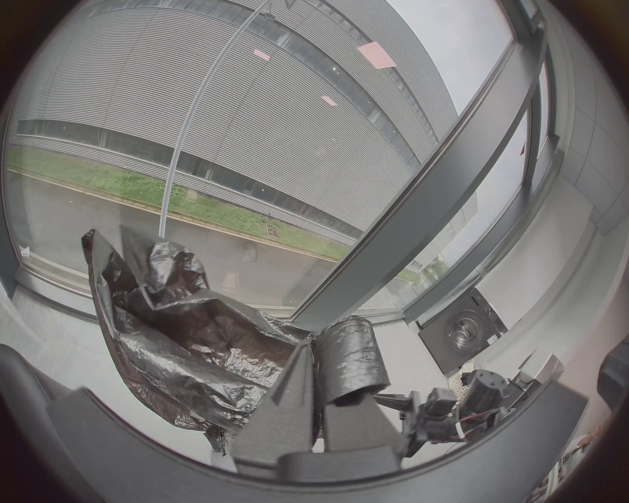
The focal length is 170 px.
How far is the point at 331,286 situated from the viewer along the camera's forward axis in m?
0.695

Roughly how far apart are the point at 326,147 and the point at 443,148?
0.401m

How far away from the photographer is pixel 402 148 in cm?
40.7

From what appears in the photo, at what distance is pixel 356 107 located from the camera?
0.301 m

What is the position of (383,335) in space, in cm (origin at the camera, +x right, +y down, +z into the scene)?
(55.2, 67.2, 124.2)

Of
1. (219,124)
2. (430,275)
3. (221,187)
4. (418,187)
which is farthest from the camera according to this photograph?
(430,275)

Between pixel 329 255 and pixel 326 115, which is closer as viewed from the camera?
pixel 326 115

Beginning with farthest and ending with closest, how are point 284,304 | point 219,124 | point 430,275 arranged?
point 430,275
point 284,304
point 219,124

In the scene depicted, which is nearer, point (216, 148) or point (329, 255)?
point (216, 148)

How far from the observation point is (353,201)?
0.492 m

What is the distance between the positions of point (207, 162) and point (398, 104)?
481 millimetres

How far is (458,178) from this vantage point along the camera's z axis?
0.398m

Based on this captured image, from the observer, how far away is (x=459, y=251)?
1.267 metres

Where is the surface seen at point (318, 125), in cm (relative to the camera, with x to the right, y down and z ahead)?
(0.7, -27.2, 31.1)

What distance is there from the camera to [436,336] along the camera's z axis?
1480mm

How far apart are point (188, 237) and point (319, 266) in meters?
0.461

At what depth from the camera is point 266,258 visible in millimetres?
549

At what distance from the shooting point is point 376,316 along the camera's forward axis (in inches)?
51.24

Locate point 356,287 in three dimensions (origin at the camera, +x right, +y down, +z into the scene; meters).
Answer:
(0.150, 0.124, 0.602)

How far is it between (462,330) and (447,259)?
835 millimetres

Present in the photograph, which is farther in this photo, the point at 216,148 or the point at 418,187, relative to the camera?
the point at 418,187

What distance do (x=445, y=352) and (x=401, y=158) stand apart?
202.9 centimetres

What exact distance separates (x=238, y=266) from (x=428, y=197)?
64.5cm
